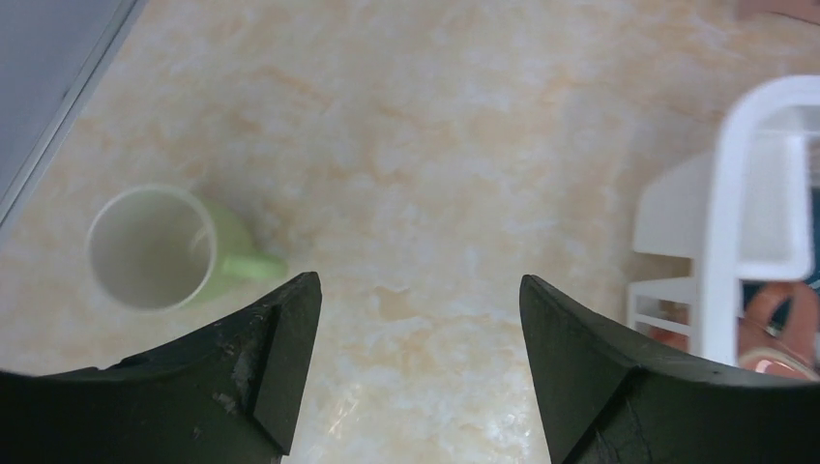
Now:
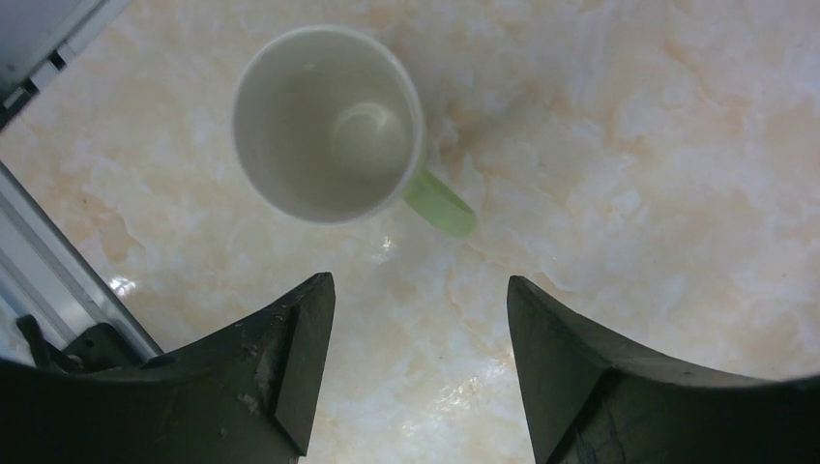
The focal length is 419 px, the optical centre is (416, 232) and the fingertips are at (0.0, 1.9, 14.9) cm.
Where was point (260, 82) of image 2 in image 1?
[107, 233]
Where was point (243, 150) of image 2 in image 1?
[101, 280]
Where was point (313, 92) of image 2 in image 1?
[153, 235]
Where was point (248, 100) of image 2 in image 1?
[100, 244]
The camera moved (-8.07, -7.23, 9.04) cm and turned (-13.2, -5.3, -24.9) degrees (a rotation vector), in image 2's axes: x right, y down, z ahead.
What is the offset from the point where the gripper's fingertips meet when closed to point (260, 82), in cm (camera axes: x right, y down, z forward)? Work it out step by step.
Same point in image 1: (107, 233)
Lens distortion: too large to triangulate
Depth by eye ≈ 17.6 cm
Right of the camera = (x - centre x) * depth / focal length = (260 - 416) * 17.6 / 419 = -6.6 cm
Down from the camera = (y - centre y) * depth / focal length = (82 - 232) * 17.6 / 419 = -6.3 cm
Offset = (right, down, depth) - fingertips = (-6.6, -6.3, 17.6) - (0.0, 1.9, 14.9) = (-6.6, -8.2, 2.7) cm
Would the fingertips close on that exact spot? no
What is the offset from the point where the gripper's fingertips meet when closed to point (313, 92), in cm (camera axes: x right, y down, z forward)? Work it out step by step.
Same point in image 1: (153, 235)
Lens distortion: small
Without the rotation = (153, 235) rotated by (13.2, 5.3, 24.9) degrees = (234, 37)
Shift in x = 234 - 313 = -79 px
Pixels from centre = 234 - 416 = -182 px
Depth = (focal length * move right - pixels from centre * move ahead) / shift = (419 * (-8.07) - (-182) * 9.04) / (-79) = (-3381.33 - (-1645.28)) / (-79) = -1736.05 / (-79) = 22.0 cm
Right of the camera = (x - centre x) * depth / focal length = (313 - 416) * 22.0 / 419 = -5.4 cm
Down from the camera = (y - centre y) * depth / focal length = (92 - 232) * 22.0 / 419 = -7.4 cm
Offset = (right, down, depth) - fingertips = (-5.4, -7.4, 22.0) - (0.0, 1.9, 14.9) = (-5.4, -9.3, 7.1) cm
Would the fingertips close on that exact spot? no
